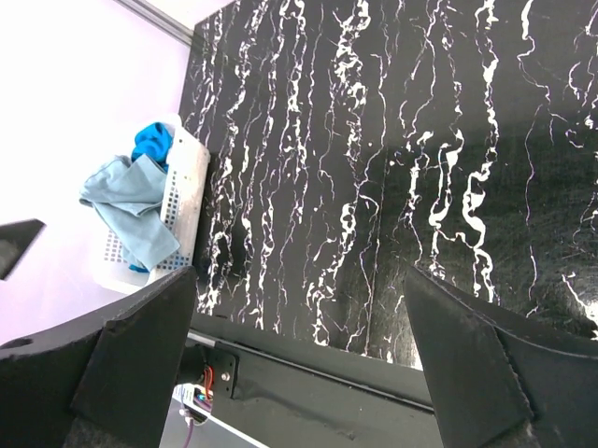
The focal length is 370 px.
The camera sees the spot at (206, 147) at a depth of 79.3 cm.
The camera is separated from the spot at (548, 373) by 6.3 cm.
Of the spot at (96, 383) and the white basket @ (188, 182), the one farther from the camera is the white basket @ (188, 182).
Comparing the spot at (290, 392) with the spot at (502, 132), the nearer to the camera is the spot at (502, 132).
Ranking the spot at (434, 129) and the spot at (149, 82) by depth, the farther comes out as the spot at (149, 82).
